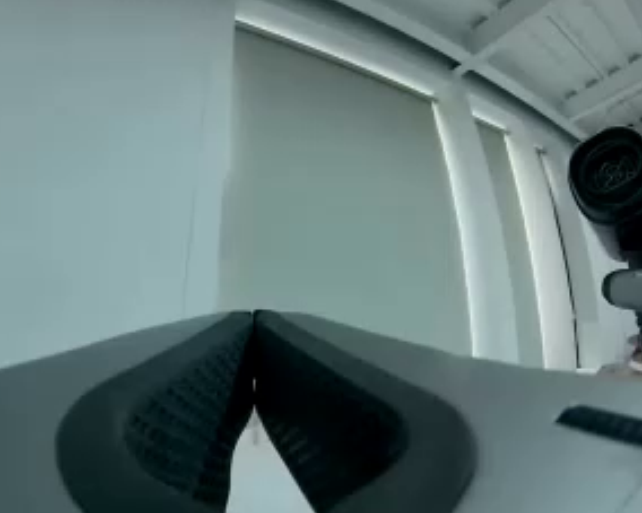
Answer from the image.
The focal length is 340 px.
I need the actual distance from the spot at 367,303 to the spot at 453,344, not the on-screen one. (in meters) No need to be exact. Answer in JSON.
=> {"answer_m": 0.77}
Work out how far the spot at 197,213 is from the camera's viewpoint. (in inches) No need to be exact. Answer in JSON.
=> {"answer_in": 46}
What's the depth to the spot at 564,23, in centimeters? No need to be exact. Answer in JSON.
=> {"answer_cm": 225}
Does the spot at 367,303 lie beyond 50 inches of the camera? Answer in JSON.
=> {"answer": true}
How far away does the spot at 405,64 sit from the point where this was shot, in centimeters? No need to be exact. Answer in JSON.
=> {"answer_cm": 217}
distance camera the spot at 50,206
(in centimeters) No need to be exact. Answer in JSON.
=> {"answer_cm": 87}
